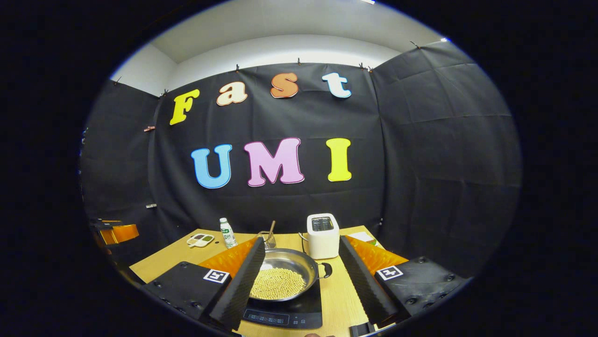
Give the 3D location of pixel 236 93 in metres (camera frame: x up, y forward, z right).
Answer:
(0.715, 0.950, -0.506)

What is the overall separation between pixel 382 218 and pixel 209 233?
1.355 meters

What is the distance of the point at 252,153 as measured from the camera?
3.235 ft

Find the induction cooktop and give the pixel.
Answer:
(286, 316)

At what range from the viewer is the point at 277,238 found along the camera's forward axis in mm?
816

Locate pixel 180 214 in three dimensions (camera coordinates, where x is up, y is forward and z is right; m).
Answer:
(-0.388, 0.898, -0.991)

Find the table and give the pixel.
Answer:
[343, 290]

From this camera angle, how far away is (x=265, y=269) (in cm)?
44.0

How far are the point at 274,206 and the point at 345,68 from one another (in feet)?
4.723

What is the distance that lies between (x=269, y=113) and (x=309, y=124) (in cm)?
29.8

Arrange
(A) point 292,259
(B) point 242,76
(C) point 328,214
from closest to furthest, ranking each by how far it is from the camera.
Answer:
1. (A) point 292,259
2. (C) point 328,214
3. (B) point 242,76

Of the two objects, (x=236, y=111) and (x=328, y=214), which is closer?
(x=328, y=214)

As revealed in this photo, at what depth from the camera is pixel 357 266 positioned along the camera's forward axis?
81 millimetres

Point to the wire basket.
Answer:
(267, 239)

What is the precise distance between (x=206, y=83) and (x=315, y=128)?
1094mm

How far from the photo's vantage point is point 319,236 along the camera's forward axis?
1.755ft

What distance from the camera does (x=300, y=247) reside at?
69.3cm

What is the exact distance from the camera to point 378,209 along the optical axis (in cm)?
106.4

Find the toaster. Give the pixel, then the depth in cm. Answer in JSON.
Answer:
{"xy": [322, 235], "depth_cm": 53.3}

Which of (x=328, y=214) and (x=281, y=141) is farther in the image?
(x=281, y=141)

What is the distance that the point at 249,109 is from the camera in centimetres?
97.8
